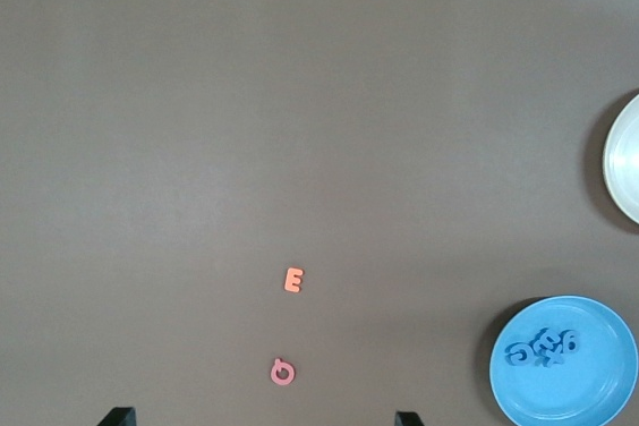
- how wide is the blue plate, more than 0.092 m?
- Yes
